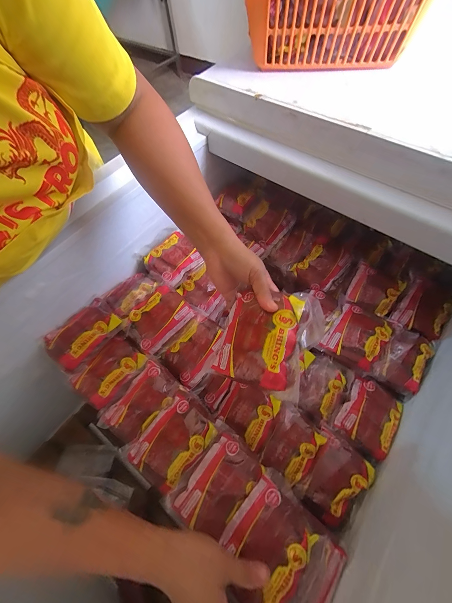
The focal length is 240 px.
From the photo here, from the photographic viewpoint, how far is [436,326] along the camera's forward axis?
1.618 ft

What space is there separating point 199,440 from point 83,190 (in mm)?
384

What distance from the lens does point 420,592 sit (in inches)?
10.29

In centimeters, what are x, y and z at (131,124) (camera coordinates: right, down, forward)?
(-11.2, -21.2, 28.4)

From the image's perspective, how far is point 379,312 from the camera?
0.518 meters

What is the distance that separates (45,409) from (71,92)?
23.50 inches

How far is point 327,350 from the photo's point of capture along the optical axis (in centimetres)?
46.9

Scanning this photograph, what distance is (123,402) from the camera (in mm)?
416

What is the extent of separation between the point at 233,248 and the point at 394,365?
383mm

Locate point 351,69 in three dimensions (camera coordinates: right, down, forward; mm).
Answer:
(233, -430, 440)

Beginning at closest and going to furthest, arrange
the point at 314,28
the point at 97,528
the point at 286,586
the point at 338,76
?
the point at 97,528 → the point at 286,586 → the point at 314,28 → the point at 338,76

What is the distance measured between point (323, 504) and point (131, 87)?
63.8cm

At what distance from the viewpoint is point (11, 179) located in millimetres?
201

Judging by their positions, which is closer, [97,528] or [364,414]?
[97,528]

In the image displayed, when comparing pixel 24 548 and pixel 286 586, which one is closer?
pixel 24 548

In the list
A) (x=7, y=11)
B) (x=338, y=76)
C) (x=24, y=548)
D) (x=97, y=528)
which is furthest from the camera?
(x=338, y=76)

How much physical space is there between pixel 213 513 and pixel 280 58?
766mm

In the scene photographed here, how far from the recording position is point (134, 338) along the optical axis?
0.469 metres

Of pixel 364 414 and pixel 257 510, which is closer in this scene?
pixel 257 510

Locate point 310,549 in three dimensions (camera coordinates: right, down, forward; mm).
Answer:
(111, 325, 312)

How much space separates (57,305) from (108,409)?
217 millimetres

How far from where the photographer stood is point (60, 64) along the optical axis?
202 mm

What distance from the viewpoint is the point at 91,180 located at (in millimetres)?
270
